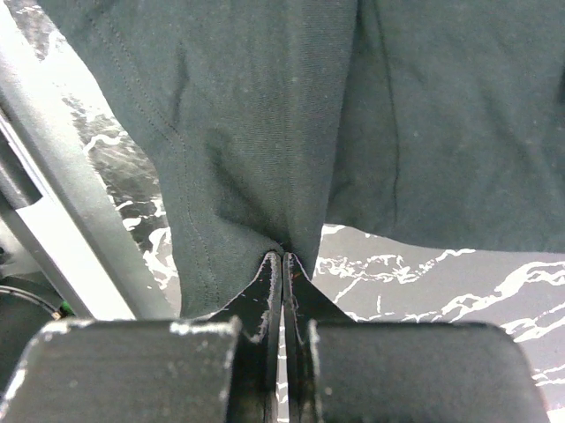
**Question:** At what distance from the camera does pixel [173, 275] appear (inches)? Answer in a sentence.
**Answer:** It's roughly 8.7 inches from the lens.

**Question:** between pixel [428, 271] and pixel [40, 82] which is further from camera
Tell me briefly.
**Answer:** Farther: pixel [428, 271]

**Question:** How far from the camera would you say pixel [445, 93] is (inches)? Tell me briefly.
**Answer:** Roughly 6.6 inches from the viewpoint.

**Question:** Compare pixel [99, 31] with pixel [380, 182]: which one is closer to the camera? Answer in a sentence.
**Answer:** The nearer one is pixel [99, 31].

